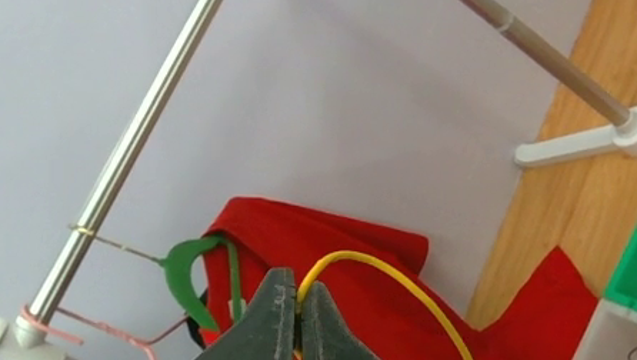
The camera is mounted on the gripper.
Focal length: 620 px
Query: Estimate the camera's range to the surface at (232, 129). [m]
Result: The camera is 0.749 m from the surface at (232, 129).
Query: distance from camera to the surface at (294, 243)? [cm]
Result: About 66.4 cm from the camera.
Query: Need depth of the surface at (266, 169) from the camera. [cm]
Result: 76.8 cm, roughly.
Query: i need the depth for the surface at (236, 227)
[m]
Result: Looks like 0.603 m.
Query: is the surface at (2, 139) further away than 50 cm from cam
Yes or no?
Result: Yes
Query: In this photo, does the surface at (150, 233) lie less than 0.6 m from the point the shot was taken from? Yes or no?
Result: No
